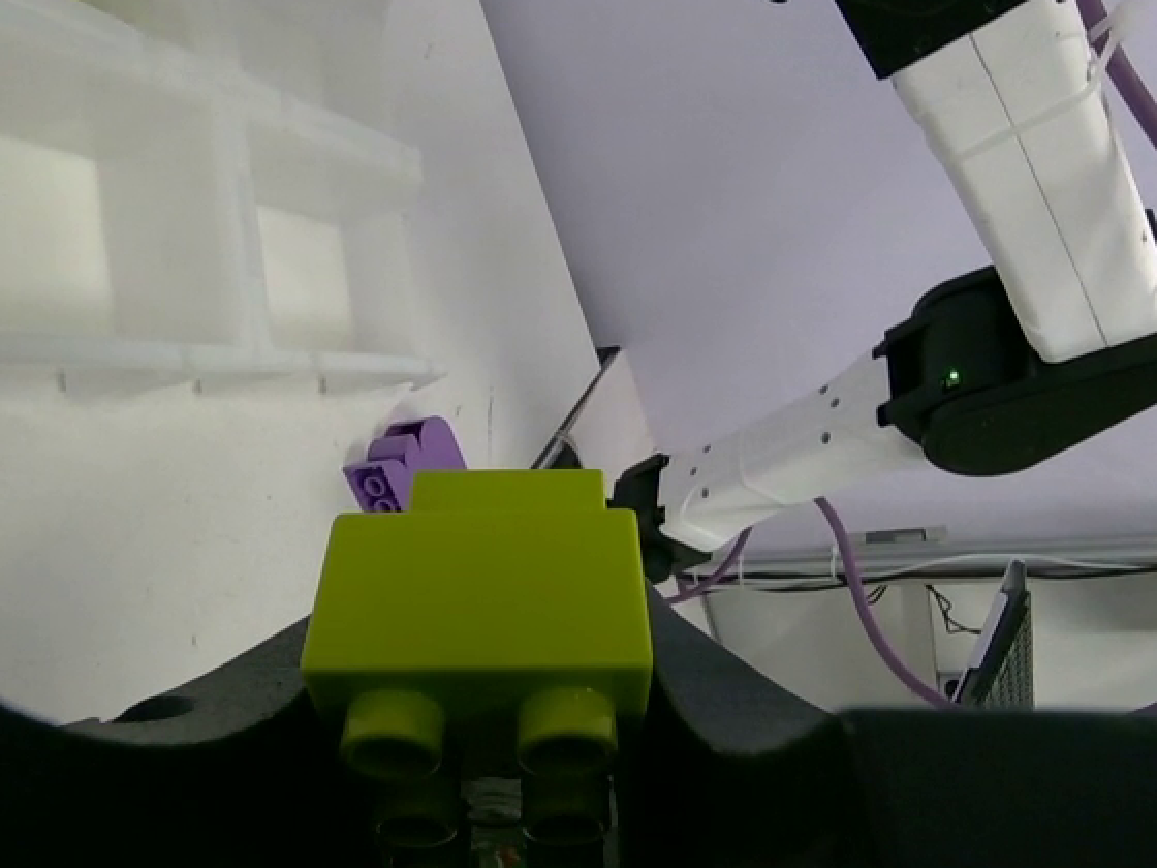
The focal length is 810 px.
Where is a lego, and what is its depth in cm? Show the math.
Location: (484, 680)
Edges: (315, 703), (645, 703)
Apparent size = 645 − 315 = 330 px
Actual size ≈ 3.3 cm
Distance = focal length × actual size / apparent size = 810 × 3.3 / 330 = 8.1 cm
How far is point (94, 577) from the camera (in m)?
0.347
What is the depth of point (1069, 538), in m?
0.832
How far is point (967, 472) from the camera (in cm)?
41.7
